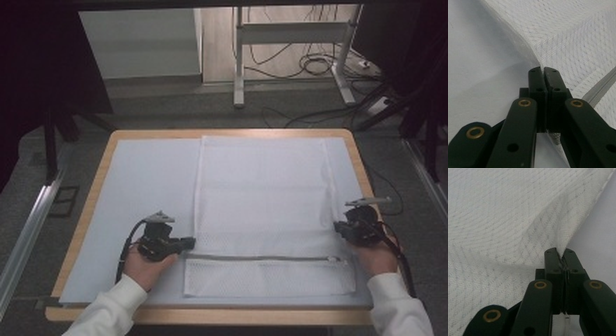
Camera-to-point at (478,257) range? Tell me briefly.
Roughly 0.126 meters.

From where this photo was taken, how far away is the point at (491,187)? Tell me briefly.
Roughly 0.173 meters from the viewpoint.

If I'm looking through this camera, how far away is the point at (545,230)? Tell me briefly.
Estimated at 0.125 meters.

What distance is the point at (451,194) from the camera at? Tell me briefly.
Depth: 0.177 meters.

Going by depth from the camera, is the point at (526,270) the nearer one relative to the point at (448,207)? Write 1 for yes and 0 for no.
1

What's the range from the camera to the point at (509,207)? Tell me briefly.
It's about 0.161 meters away.

